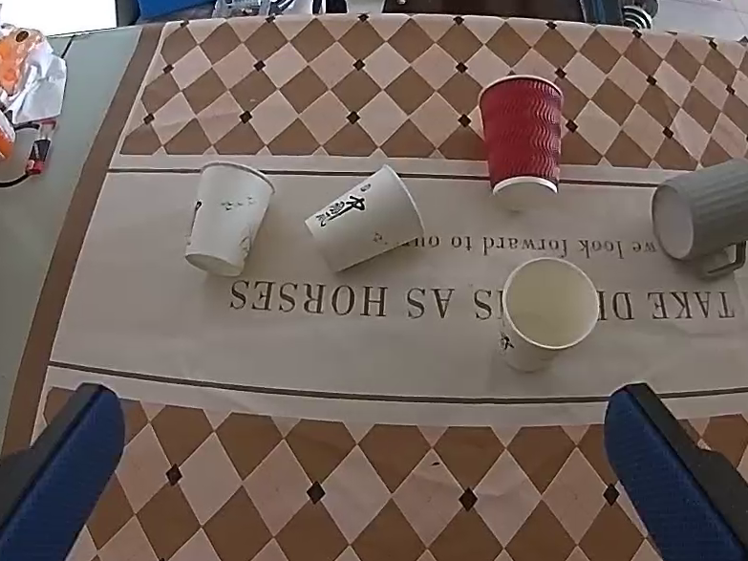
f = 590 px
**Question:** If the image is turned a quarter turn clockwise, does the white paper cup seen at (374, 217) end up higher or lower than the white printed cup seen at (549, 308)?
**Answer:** higher

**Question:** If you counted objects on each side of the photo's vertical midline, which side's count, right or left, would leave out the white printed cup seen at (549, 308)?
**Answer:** left

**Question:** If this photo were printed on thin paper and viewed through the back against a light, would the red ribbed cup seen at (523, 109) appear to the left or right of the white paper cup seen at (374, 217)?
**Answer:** left

